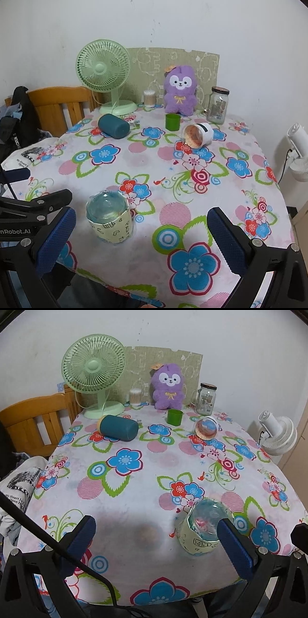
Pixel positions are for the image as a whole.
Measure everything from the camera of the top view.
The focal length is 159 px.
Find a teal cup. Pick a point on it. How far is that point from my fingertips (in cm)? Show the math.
Where the fingertips would meet: pixel (142, 206), depth ≈ 12.9 cm
Teal cup: pixel (114, 126), depth ≈ 46.4 cm
Ahead = object depth − fingertip depth = 46.4 − 12.9 = 33.5 cm
Right of the fingertips ≈ -8.2 cm
Down from the fingertips ≈ -14.8 cm
Total distance = √(ahead² + right² + down²) = √(33.5² + (-8.2)² + (-14.8)²) = 37.5 cm
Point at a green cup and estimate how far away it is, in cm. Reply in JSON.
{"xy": [172, 122], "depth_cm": 50.1}
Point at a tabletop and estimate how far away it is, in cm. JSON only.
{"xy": [194, 193], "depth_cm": 31.1}
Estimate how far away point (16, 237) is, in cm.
8.7
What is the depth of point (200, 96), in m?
0.651
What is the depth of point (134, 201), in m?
0.303
